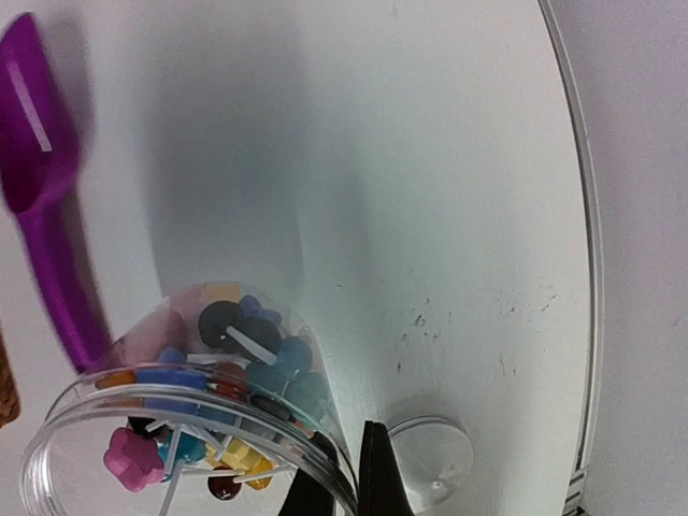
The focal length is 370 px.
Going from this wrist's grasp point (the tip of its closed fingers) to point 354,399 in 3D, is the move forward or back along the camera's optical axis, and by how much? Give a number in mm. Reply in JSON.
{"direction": "forward", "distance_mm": 135}

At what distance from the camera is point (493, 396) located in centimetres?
24.5

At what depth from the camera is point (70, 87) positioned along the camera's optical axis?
18.2 centimetres

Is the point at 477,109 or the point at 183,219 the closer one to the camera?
the point at 183,219

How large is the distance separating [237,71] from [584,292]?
30.2 cm

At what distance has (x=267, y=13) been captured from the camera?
0.200 meters

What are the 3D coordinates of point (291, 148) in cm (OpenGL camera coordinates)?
(-2.6, 6.5, -21.0)

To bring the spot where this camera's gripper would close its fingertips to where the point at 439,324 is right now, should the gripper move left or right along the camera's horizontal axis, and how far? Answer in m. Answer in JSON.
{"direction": "right", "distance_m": 0.068}

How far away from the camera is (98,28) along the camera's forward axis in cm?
18.1

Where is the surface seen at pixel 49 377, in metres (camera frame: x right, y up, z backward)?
(-0.199, -0.083, -0.194)

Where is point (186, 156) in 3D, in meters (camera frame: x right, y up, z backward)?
(-0.089, 0.060, -0.201)

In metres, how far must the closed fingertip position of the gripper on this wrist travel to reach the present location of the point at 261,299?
0.131

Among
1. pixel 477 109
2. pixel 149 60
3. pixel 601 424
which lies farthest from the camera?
pixel 601 424

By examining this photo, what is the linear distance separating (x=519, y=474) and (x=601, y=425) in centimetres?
11.1

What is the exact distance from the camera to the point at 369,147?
217 millimetres

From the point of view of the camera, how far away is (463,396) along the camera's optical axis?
241 millimetres

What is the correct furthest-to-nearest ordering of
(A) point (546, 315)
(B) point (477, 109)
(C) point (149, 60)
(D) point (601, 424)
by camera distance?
(D) point (601, 424), (A) point (546, 315), (B) point (477, 109), (C) point (149, 60)

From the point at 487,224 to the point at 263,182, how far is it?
0.147 m

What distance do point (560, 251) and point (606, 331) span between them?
0.111m

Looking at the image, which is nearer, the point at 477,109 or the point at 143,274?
the point at 143,274

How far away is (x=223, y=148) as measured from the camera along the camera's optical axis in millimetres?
204

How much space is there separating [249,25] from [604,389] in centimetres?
42.6

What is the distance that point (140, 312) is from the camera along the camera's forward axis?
0.665 feet

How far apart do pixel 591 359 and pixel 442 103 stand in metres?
0.255

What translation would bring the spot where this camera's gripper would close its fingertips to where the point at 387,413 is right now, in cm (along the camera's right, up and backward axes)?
(3.5, -5.2, -13.9)

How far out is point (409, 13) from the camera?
21.4cm

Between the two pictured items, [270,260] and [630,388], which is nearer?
[270,260]
